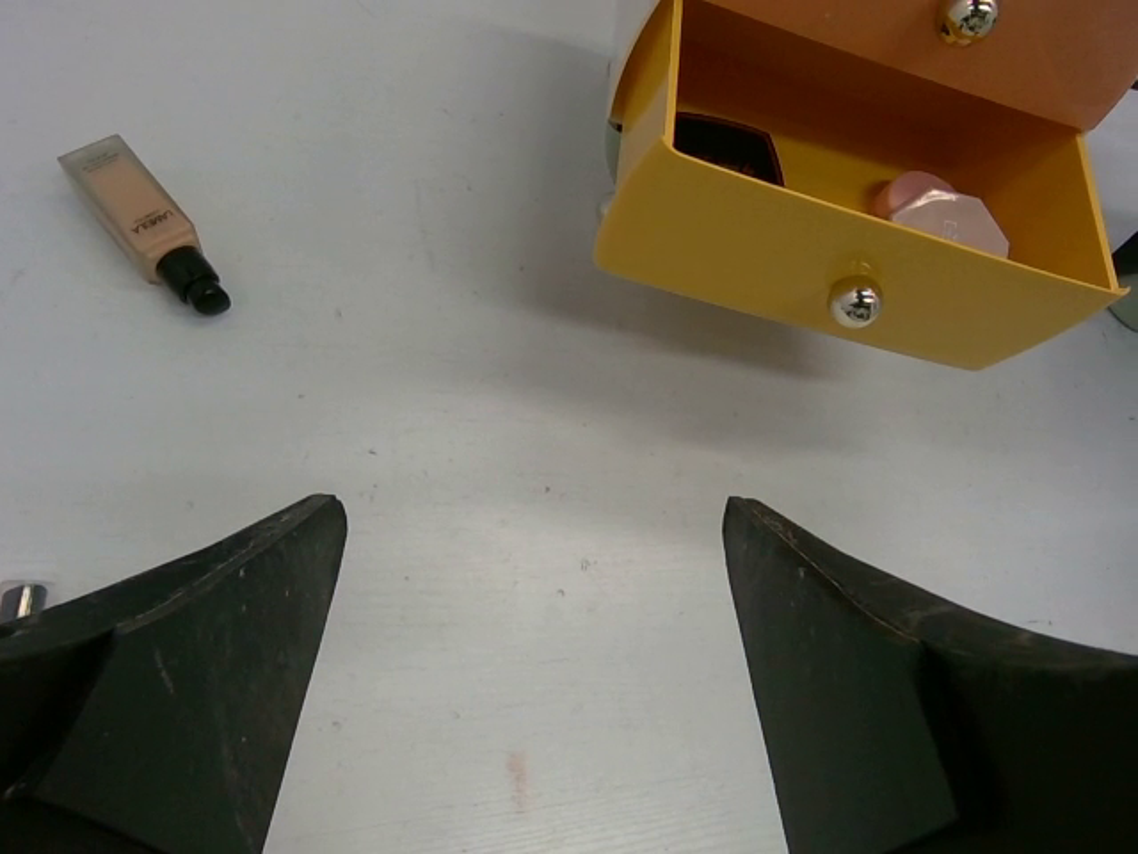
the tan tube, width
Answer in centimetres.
Best guess: 3.3 cm.
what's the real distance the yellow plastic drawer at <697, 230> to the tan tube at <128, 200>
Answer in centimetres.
approx 27.5 cm
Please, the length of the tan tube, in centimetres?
10.2 cm end to end.
